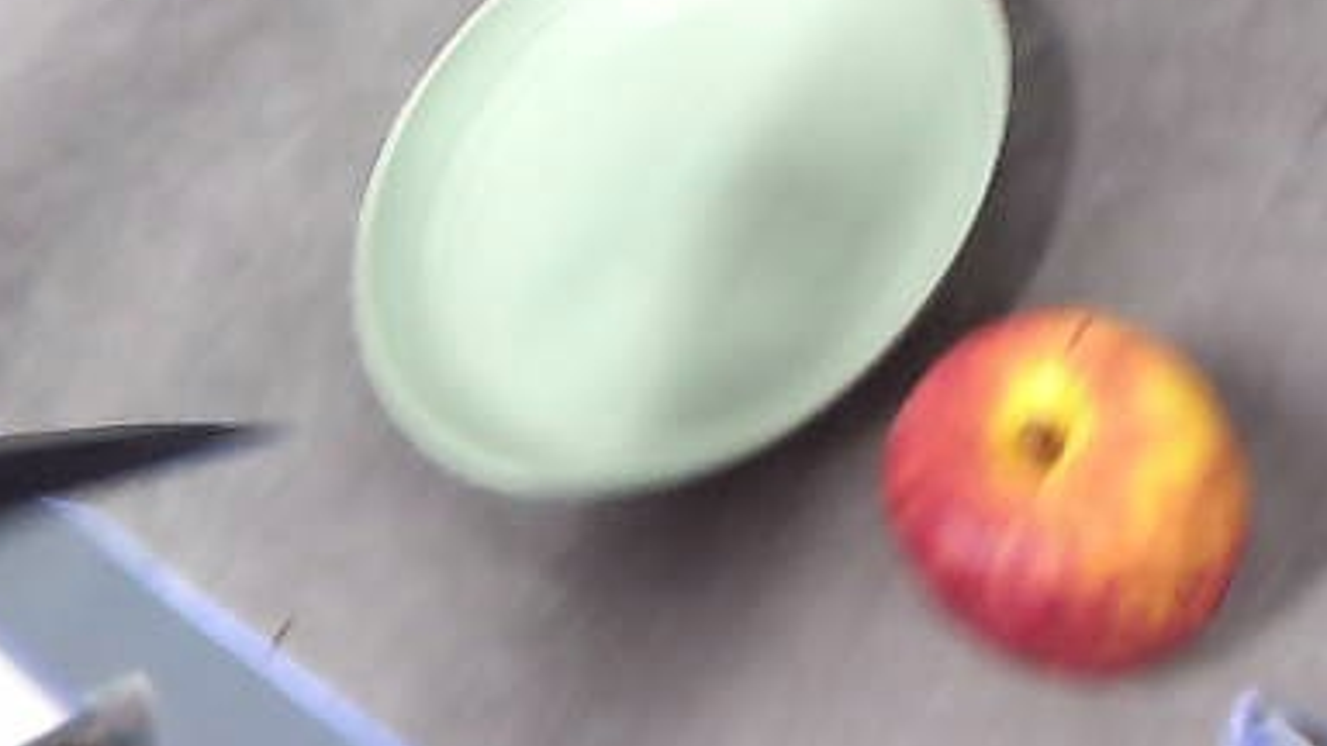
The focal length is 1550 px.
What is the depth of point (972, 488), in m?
0.307
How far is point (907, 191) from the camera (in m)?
0.423
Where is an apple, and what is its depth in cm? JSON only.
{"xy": [1066, 461], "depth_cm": 30.3}
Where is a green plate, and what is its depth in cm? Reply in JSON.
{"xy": [682, 181], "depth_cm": 46.1}
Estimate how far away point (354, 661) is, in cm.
43.8
